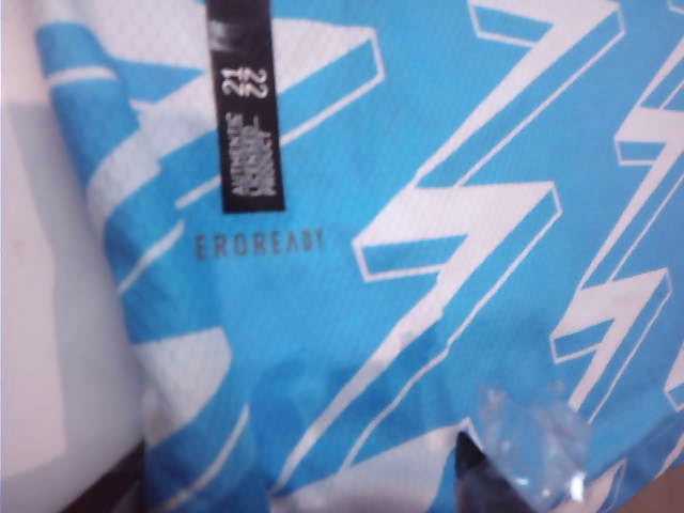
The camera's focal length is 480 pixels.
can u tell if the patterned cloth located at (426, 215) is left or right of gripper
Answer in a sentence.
With the gripper as reference, the patterned cloth located at (426, 215) sits to the right.
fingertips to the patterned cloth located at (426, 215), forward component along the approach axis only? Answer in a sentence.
The gripper's remaining advance to be level with the patterned cloth located at (426, 215) is 0.068 m.
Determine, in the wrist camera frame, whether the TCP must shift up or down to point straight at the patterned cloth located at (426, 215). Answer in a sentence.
To line up on the patterned cloth located at (426, 215), the camera view shows the gripper should go up.
